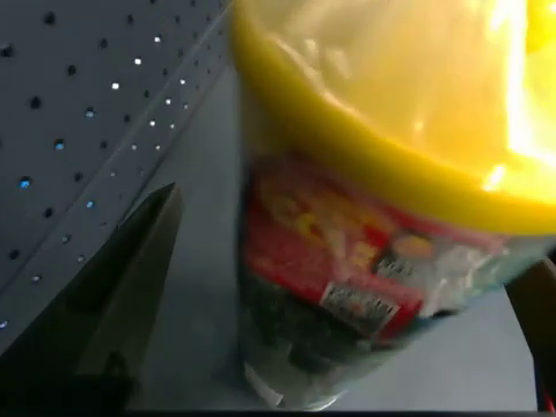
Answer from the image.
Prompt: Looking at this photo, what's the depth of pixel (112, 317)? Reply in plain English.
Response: 80 mm from the camera.

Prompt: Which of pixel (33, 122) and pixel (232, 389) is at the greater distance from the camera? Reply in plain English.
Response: Pixel (232, 389), I'd say.

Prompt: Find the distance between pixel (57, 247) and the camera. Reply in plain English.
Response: 212 mm from the camera.

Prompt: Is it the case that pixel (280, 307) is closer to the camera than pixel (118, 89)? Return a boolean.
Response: true

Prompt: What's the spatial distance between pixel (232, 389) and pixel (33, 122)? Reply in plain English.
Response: They're about 166 mm apart.

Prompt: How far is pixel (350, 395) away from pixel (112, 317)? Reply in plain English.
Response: That's roughly 170 mm.

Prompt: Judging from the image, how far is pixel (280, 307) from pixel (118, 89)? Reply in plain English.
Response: Estimated: 193 mm.

